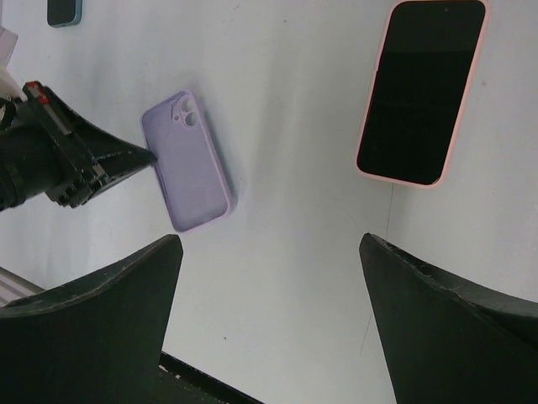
Query: Where is the pink-cased phone at 462,107 left-right relative to the gripper fingers, and how far (centimetres)?
Result: 14.9 right
Query: Where is the phone case at 195,188 left-right relative to the gripper fingers, and how far (centimetres)?
Result: 8.8 left
Query: Along the line the hand is pointing, how far ahead of the fingertips does the phone case at 195,188 lie (centimetres)? Just the number.
Result: 17.1
